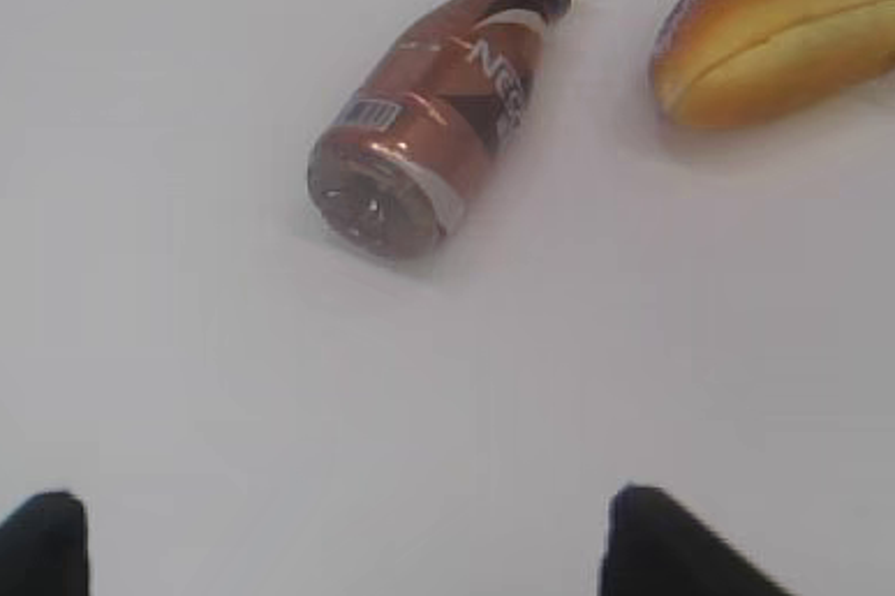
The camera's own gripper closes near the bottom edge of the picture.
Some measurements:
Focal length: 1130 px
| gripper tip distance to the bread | 14.0 inches. |
